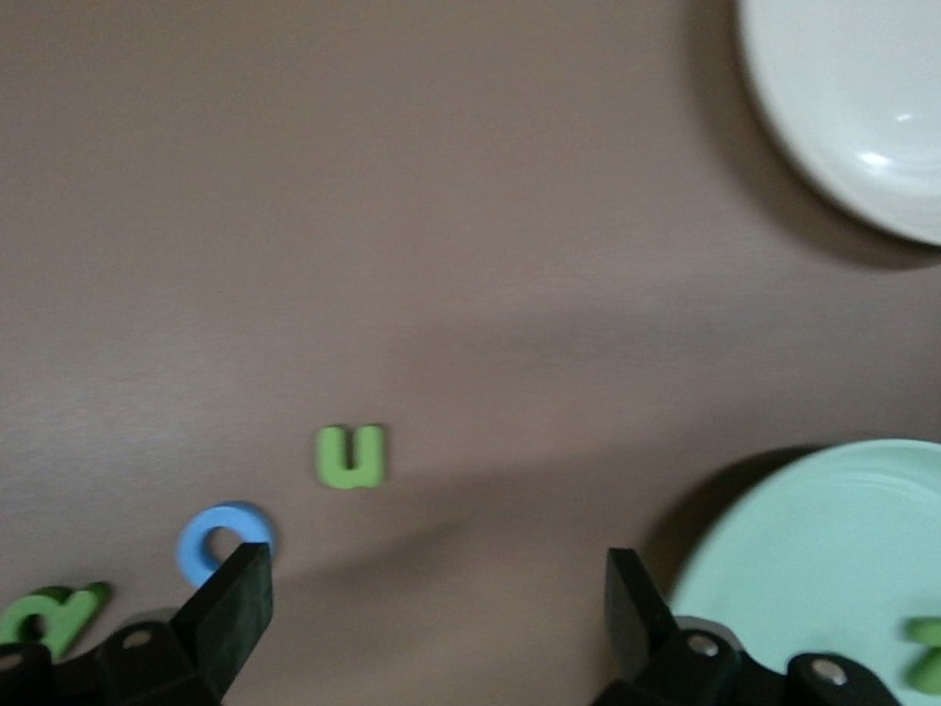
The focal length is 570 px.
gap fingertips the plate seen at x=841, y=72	27.2 cm
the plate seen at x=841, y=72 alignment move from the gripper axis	right 17.4 cm, then up 18.2 cm
